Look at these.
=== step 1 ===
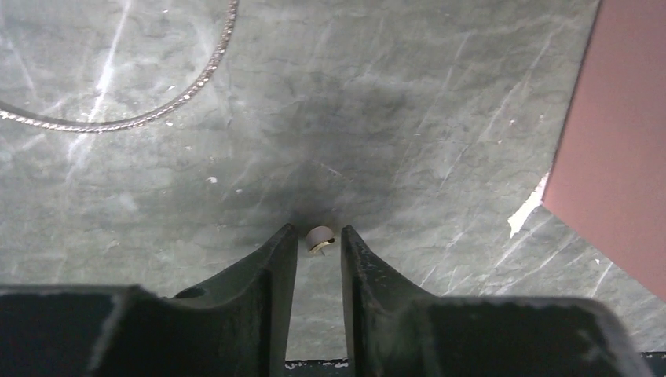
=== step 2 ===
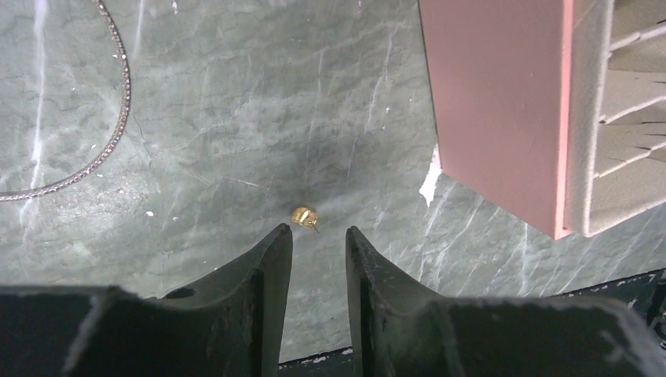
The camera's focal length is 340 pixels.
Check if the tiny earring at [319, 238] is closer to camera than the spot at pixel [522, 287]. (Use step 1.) Yes
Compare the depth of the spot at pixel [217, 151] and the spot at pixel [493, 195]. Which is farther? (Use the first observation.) The spot at pixel [493, 195]
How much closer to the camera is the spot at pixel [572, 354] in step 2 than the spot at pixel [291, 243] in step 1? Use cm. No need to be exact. 10cm
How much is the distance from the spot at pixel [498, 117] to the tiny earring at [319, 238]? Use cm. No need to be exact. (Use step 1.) 9cm
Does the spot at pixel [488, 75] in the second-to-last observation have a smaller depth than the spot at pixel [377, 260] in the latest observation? No
